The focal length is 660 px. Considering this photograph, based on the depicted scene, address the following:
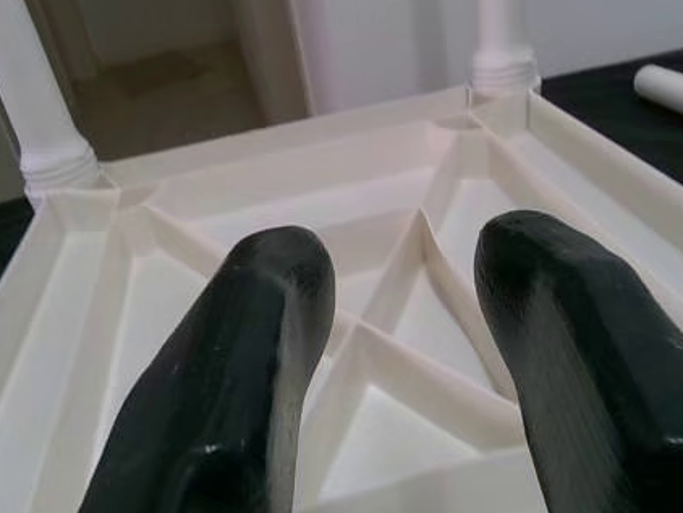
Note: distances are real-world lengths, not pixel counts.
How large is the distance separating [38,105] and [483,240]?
372 millimetres

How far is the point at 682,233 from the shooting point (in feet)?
0.970

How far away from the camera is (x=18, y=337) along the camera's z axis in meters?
0.308

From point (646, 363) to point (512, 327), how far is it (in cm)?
2.9

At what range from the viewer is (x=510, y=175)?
1.228 feet

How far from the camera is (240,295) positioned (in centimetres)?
7.4

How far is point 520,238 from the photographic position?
0.090 meters

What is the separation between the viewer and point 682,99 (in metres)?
0.442

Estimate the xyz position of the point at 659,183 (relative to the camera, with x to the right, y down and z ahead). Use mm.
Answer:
(152, -35, 310)

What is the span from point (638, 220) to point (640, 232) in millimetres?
12

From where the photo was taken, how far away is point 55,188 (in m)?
0.409

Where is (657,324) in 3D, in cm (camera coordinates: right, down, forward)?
(3.2, 0.7, 6.6)

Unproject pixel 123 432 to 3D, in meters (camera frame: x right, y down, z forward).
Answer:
(-0.021, 0.017, 0.064)

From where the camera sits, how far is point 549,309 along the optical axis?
0.076 meters

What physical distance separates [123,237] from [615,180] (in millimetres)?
275

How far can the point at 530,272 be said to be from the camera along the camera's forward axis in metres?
0.083

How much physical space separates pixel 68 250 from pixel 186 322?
354 millimetres
